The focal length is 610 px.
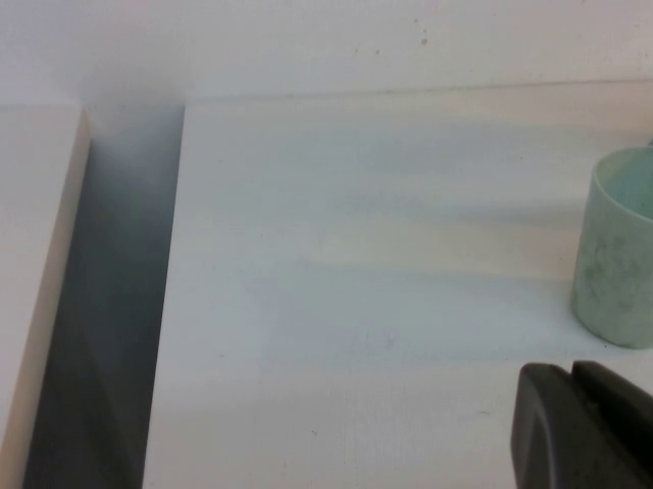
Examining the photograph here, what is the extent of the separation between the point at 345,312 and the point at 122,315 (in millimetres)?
477

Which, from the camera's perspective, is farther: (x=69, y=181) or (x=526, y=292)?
(x=69, y=181)

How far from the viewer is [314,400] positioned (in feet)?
1.041

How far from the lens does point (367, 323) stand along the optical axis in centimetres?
36.2

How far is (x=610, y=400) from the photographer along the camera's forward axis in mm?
94

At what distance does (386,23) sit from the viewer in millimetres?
587

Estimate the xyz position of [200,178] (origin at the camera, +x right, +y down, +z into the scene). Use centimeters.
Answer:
(-9.8, -6.0, 49.6)

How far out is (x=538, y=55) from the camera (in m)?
0.615

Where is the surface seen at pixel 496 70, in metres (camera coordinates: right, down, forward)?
(0.174, -0.183, 0.621)

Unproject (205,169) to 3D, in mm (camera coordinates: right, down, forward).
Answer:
(-96, -69, 508)

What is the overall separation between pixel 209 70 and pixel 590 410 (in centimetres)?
57.0

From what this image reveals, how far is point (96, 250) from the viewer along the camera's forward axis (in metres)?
0.713

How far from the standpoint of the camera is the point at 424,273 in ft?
1.307

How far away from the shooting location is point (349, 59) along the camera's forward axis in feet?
1.985

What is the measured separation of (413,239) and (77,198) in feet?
0.975

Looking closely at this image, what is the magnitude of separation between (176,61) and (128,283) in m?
0.281

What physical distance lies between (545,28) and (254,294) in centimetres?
41.6

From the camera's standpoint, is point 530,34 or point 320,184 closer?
point 320,184

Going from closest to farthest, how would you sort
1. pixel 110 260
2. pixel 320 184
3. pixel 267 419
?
pixel 267 419
pixel 320 184
pixel 110 260

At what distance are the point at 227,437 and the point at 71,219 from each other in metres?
0.281

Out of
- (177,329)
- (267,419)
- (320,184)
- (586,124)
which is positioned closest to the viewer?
(267,419)

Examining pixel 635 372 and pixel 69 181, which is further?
pixel 69 181

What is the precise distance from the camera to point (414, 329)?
1.173 feet
